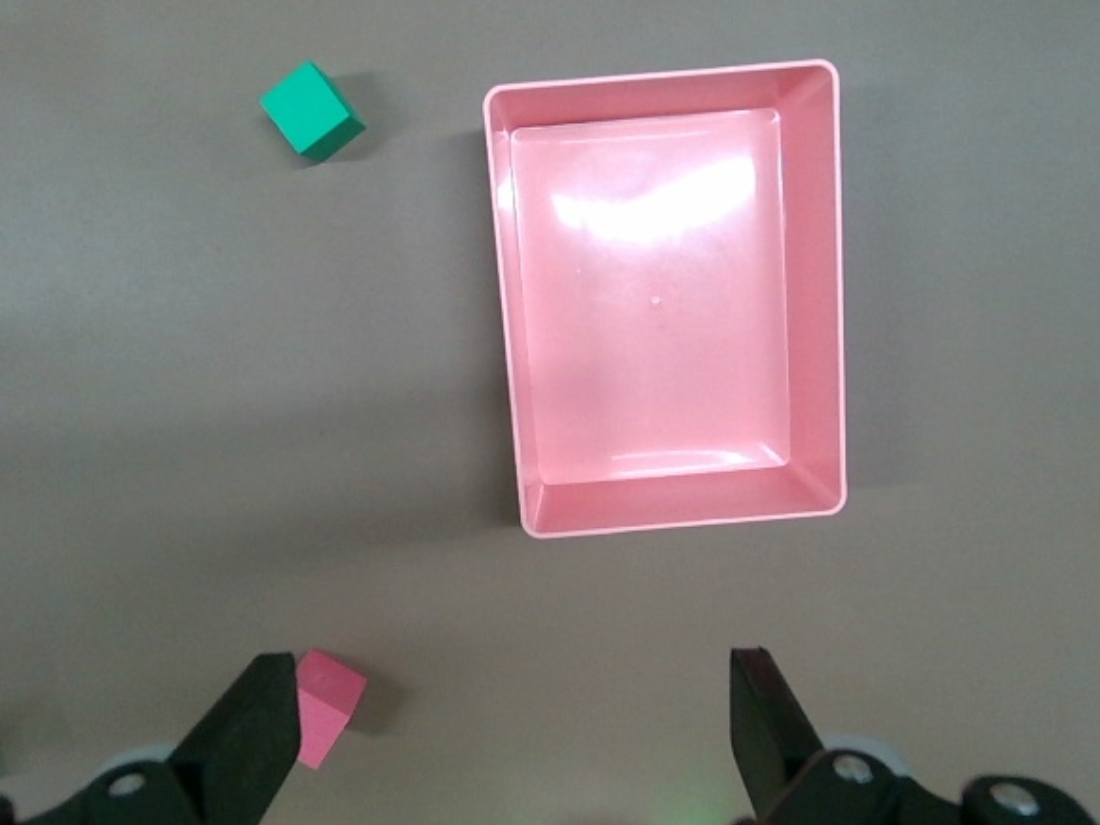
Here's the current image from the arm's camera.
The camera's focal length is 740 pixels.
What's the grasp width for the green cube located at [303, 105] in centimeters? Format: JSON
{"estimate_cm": 5}
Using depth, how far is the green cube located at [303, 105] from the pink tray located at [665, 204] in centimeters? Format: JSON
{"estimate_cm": 29}
